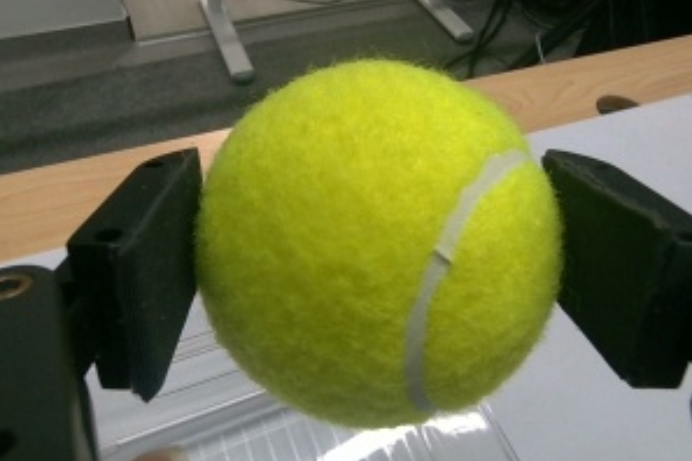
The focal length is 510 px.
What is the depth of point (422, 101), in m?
0.085
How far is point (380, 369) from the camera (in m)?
0.081
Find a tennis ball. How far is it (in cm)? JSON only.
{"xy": [380, 222], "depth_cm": 7.7}
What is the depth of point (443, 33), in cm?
178.0
